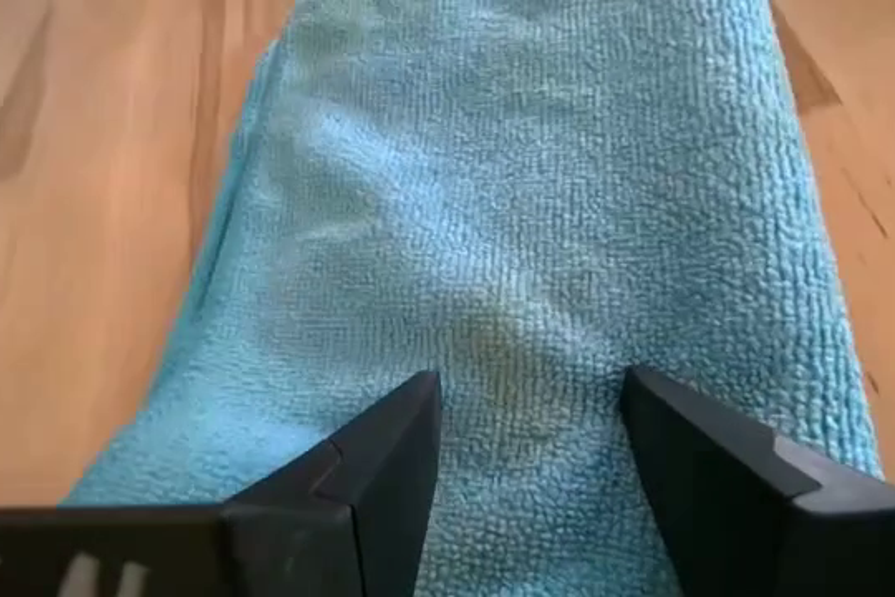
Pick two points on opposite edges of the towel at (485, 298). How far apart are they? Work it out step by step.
True size ≈ 15.2 cm
Edges: (184, 298), (841, 298)
Size in the image = 841 - 184 = 657 px
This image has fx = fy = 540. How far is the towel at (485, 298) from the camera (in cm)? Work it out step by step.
Distance = focal length * true size / size in the image = 540 * 15.2 / 657 = 12.5 cm
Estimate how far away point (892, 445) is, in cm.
8.8
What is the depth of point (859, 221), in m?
0.10
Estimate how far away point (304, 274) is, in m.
0.14
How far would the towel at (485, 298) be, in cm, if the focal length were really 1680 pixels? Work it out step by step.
Distance = focal length * true size / size in the image = 1680 * 15.2 / 657 = 38.9 cm
